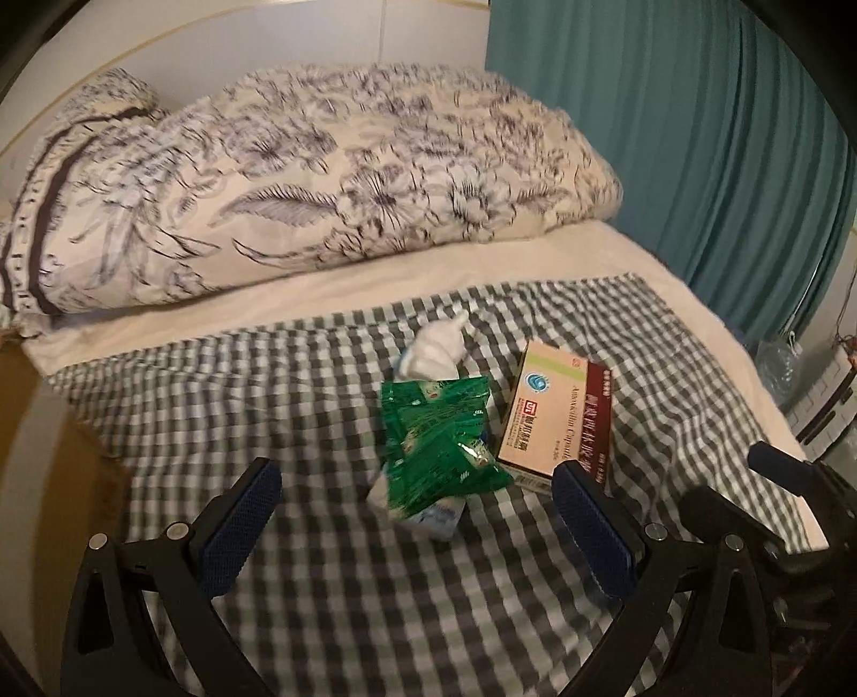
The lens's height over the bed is 19.4 centimeters.
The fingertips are 7.4 centimeters off the bed.
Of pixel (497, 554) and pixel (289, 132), pixel (497, 554) is lower.
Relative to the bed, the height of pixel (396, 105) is 16.8 centimeters.
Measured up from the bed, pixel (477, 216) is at 4.2 centimeters.
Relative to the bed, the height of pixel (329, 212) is 6.8 centimeters.
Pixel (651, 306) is 1.8 centimeters above the bed.
